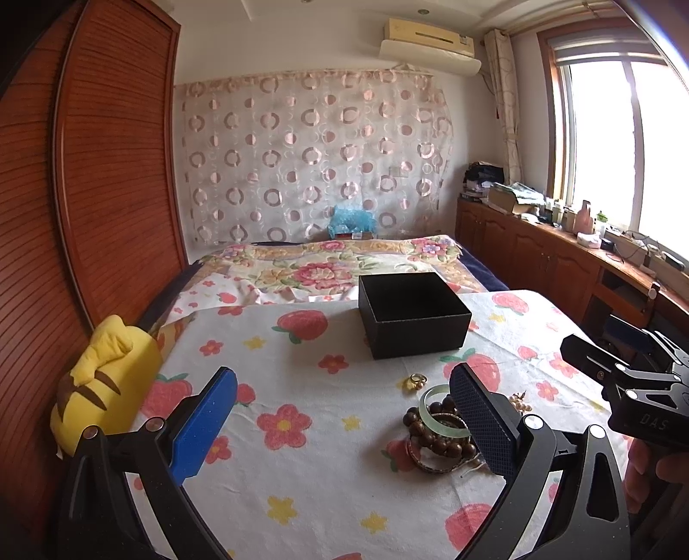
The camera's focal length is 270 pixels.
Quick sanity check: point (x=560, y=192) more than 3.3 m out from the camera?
No

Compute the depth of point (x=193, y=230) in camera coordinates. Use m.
2.00 m

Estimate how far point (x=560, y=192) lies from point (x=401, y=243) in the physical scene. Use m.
1.40 m

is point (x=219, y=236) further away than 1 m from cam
Yes

